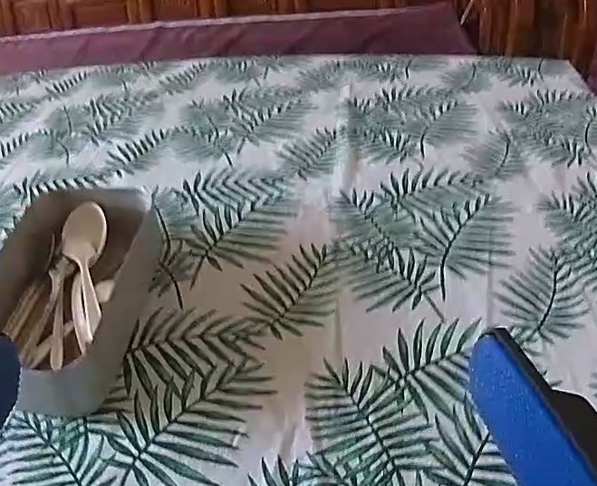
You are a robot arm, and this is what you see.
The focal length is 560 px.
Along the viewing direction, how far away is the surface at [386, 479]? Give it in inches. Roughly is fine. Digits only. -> 13
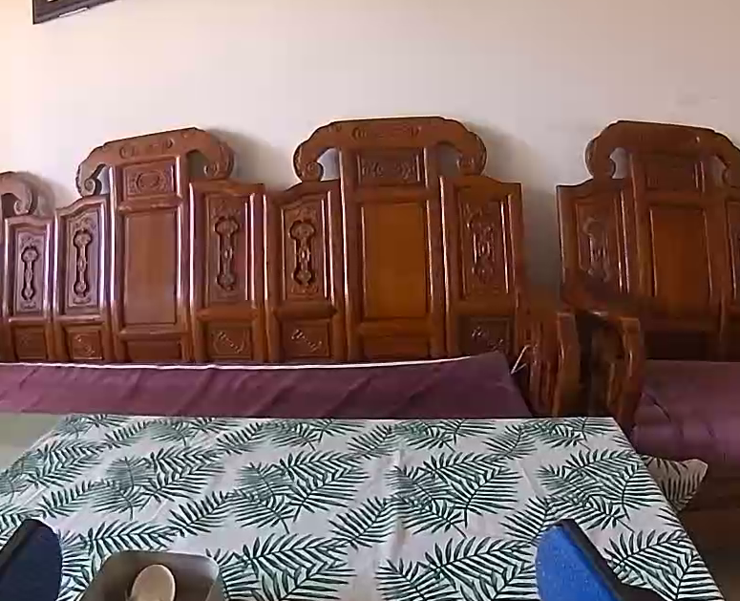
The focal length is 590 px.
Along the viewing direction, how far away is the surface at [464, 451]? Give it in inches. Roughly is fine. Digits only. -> 33
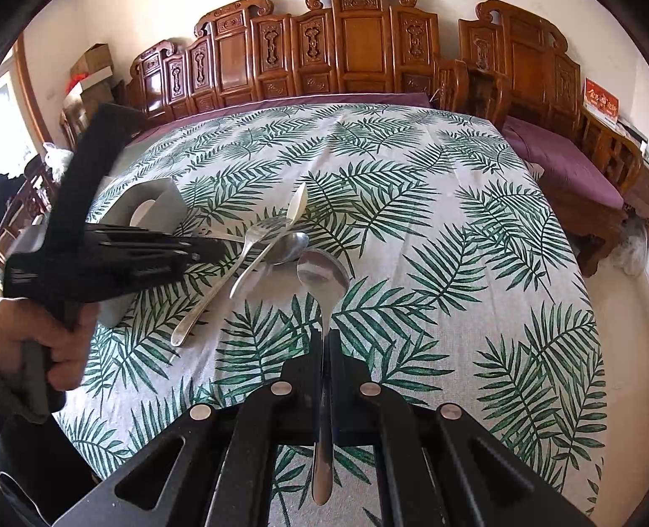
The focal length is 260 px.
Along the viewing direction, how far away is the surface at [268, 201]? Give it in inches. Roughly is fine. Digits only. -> 12
